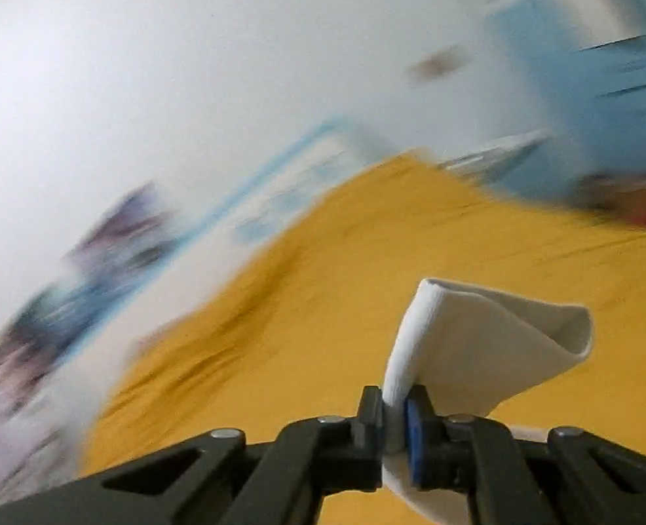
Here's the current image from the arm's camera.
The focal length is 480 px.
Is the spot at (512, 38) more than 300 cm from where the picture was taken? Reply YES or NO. NO
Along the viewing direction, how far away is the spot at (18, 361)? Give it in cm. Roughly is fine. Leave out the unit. 174
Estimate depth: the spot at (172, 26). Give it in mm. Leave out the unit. 1641
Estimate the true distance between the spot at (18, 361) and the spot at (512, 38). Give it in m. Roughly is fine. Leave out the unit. 2.42
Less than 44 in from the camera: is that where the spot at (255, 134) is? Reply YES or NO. NO
